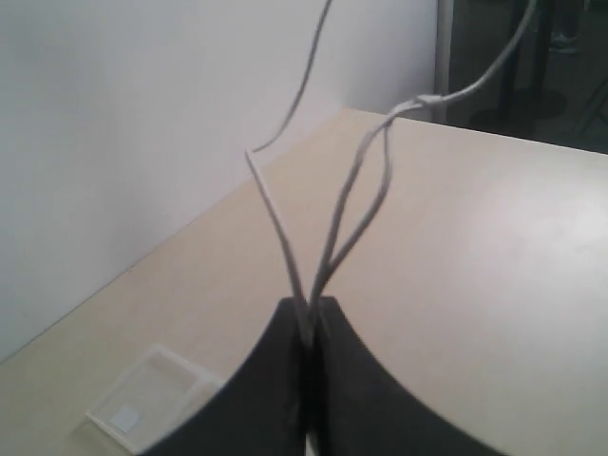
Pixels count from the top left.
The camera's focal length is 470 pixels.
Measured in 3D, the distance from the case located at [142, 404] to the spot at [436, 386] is 339 mm.
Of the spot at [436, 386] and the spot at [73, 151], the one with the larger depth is the spot at [73, 151].
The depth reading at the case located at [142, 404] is 553 mm.
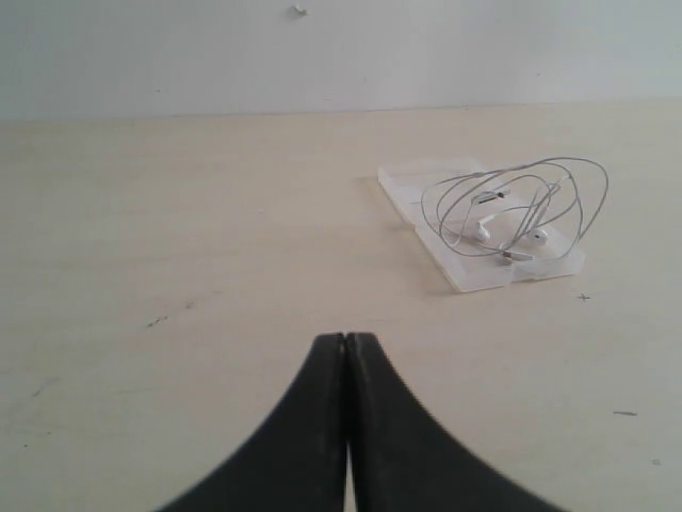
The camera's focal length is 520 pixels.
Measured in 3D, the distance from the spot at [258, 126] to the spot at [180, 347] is 354 mm.
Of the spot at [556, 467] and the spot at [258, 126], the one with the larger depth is the spot at [258, 126].
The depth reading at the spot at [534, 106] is 743 mm.
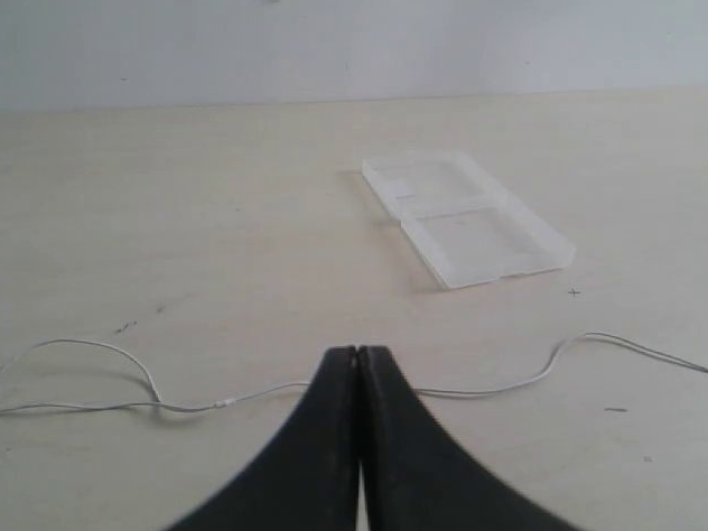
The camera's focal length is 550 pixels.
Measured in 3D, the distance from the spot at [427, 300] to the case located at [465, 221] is 116 mm.
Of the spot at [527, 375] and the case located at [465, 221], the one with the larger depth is the case located at [465, 221].
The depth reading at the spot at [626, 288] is 431 mm.
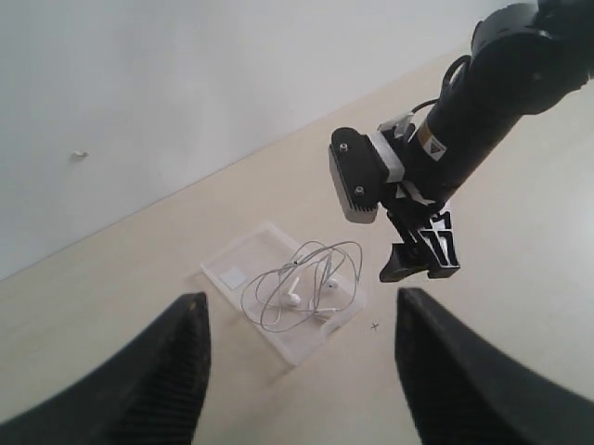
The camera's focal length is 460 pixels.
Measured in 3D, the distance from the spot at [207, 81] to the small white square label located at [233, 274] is 281 mm.
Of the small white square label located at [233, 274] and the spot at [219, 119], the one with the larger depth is the spot at [219, 119].
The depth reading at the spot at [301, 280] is 554 mm.
